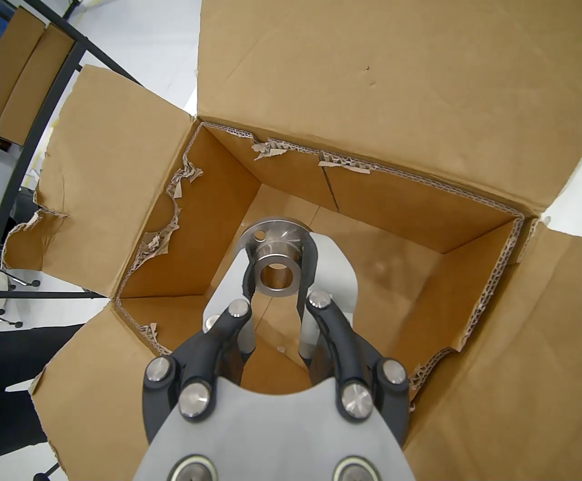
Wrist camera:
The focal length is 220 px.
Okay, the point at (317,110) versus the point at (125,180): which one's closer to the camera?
point at (317,110)

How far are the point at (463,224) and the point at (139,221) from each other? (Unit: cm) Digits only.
30.5

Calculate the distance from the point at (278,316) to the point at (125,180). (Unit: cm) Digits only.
26.1

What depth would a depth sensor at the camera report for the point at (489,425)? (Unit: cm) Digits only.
11.8

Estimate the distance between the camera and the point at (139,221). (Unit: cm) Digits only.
22.7

